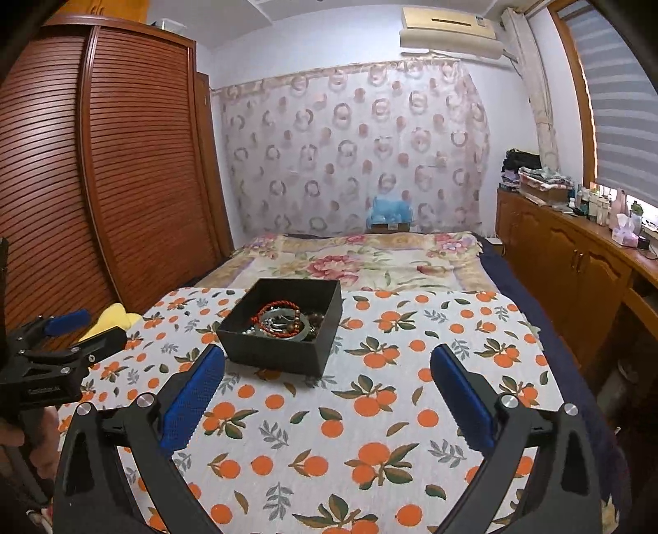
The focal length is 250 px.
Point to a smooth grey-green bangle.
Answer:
[284, 323]

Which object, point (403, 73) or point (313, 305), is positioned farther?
point (403, 73)

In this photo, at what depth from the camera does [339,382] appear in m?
0.265

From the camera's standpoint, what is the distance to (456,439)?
6.98 inches

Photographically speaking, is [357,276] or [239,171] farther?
[239,171]

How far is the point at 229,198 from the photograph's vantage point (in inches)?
87.79

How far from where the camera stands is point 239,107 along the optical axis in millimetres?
1824

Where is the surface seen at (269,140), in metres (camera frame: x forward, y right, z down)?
(1.943, -0.507, -1.194)

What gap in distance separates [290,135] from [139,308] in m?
1.774

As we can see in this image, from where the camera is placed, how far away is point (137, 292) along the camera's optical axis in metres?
0.823

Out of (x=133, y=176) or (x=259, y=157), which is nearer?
(x=133, y=176)

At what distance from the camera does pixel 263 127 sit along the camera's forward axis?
1.891 metres

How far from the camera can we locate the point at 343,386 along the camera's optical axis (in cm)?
25.9

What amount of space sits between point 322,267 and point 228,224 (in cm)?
153.2

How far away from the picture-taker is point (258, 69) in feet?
5.382

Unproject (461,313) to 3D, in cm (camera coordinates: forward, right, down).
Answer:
(33.4, 19.7, 5.3)

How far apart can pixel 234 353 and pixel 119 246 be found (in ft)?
2.758

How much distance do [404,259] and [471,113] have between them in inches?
59.28
